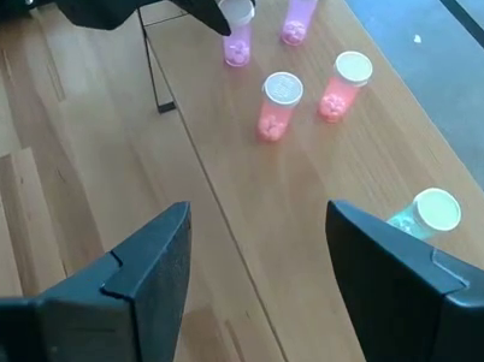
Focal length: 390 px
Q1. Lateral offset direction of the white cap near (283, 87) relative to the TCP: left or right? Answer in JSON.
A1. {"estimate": "right"}

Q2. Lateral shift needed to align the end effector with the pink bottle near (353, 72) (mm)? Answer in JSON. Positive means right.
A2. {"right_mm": 78}

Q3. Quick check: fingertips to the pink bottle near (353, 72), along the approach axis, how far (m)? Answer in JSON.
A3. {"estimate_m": 0.183}

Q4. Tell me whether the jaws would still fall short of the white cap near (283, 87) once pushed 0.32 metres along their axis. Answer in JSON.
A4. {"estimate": false}

